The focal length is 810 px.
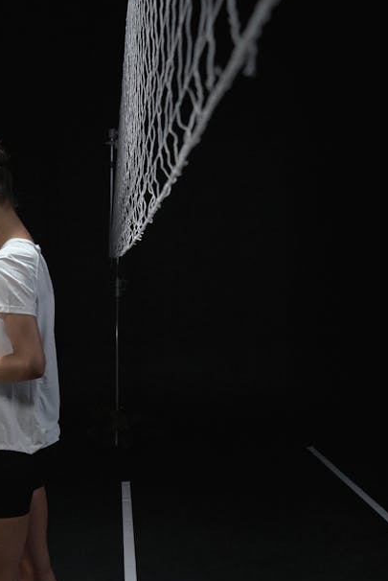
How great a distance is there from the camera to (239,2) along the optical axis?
6118mm

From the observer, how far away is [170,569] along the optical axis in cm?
317

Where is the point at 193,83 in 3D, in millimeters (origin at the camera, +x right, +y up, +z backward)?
(-9, 1276, -5040)

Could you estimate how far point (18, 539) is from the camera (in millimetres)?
1686

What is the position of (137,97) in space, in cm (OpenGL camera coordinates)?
(-18, 63, -263)

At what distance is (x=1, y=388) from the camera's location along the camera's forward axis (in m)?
1.68

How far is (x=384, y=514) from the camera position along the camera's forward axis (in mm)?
3999

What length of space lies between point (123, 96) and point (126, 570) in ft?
6.99

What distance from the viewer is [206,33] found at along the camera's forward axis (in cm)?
94

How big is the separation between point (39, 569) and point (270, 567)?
5.04 ft

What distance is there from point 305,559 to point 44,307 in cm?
202

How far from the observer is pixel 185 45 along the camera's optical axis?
5.36 m

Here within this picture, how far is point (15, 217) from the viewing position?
1.88 m

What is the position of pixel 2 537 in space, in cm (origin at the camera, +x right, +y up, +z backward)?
(-40, -51, -165)

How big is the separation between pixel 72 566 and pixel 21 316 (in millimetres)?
1832

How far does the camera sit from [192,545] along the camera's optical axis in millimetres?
3477
